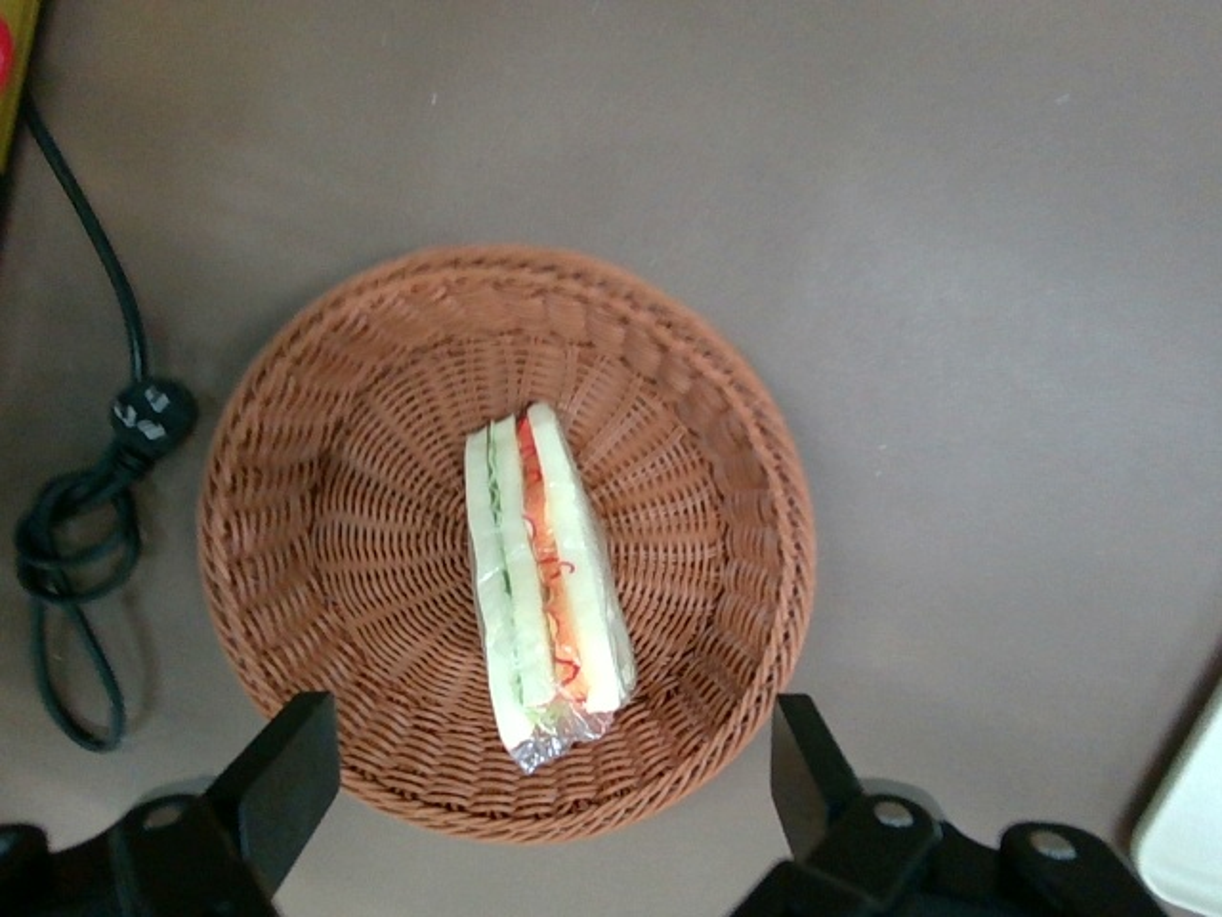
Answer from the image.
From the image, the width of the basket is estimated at 29 cm.
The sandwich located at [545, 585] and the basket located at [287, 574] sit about 16 cm from each other.
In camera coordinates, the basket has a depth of 38 cm.
